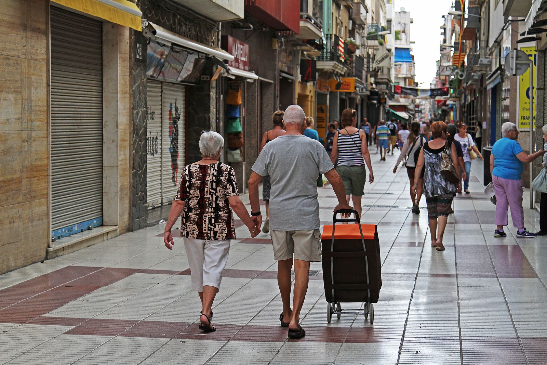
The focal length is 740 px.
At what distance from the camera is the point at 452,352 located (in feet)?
17.6

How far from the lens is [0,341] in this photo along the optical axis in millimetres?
5688

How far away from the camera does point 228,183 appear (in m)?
6.12

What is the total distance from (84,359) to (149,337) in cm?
68

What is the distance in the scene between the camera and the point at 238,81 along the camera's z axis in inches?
719

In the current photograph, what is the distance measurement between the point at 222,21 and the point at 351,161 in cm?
604

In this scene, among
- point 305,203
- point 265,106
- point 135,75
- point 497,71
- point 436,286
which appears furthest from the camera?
point 497,71

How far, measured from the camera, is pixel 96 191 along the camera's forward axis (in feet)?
36.3

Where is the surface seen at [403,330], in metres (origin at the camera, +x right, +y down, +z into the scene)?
(1.05, 1.20, 6.00)

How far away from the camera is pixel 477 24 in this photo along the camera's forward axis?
39.6 m

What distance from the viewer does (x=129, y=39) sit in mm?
11438

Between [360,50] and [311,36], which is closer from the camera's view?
[311,36]

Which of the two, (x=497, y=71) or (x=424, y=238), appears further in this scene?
(x=497, y=71)

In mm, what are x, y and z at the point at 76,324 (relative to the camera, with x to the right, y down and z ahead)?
(-1652, 1188, 6191)

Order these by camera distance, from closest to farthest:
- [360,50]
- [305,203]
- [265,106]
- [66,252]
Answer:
[305,203], [66,252], [265,106], [360,50]

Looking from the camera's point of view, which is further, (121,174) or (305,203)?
(121,174)

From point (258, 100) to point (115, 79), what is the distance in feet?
31.0

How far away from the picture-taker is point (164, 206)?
13906 millimetres

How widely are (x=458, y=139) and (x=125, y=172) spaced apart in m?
9.76

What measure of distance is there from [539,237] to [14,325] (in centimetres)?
786

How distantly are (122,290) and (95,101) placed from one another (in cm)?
427

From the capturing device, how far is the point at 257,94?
20062 mm

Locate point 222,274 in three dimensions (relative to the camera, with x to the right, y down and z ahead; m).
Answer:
(-0.43, 0.77, 6.21)
